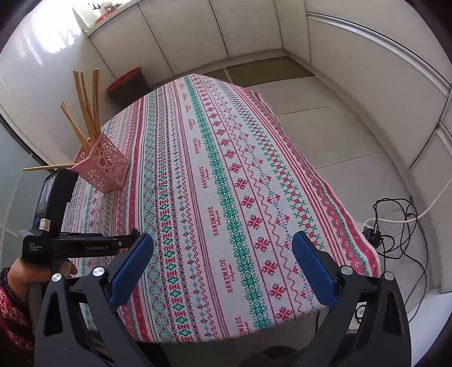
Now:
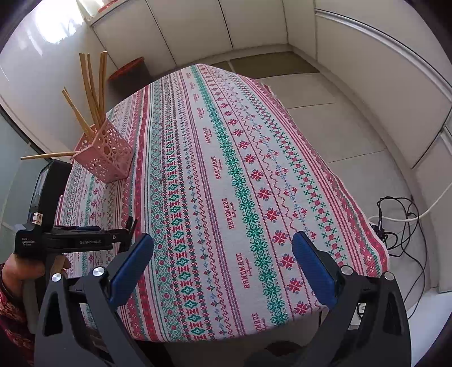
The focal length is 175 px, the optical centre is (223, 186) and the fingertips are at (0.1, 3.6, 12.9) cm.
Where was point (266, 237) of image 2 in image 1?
[248, 244]
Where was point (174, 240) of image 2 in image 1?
[164, 247]
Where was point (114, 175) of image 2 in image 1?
[111, 185]
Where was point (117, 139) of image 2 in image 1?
[113, 151]
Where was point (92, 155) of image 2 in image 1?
[90, 167]
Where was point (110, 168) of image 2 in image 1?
[106, 178]
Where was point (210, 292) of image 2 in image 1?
[196, 296]
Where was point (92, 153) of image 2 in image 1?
[89, 165]
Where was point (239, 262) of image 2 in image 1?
[222, 268]
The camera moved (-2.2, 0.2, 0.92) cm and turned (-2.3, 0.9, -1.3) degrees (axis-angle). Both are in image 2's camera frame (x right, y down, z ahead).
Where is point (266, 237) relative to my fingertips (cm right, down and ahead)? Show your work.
In image 1: (248, 244)
Lens distortion: small
Corrected for the turn = (248, 244) rotated by (2.3, -0.9, 1.3) degrees = (244, 237)
Shift in x = 244 - 266 = -22 px
Pixels from centre = 244 - 223 = 21 px
Depth = (focal length × move right - pixels from centre × move ahead) / shift = (175 × (-2.2) - 21 × 0.92) / (-22) = (-385 - 19.32) / (-22) = -404.32 / (-22) = 18.4 cm
Right of the camera ≈ 4.8 cm
Down from the camera ≈ 5.7 cm
Offset = (right, down, depth) - fingertips = (4.8, 5.7, 18.4) - (0.1, 3.6, 12.9) = (4.7, 2.1, 5.5) cm
Would the fingertips close on that exact spot? no
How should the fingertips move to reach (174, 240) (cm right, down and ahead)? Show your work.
In image 1: (164, 247)
Lens distortion: too large to triangulate
Depth ≈ 20.0 cm
Right of the camera ≈ -5.9 cm
Down from the camera ≈ 6.6 cm
Offset = (right, down, depth) - fingertips = (-5.9, 6.6, 20.0) - (0.1, 3.6, 12.9) = (-6.0, 3.0, 7.1) cm
Would the fingertips close on that exact spot? no
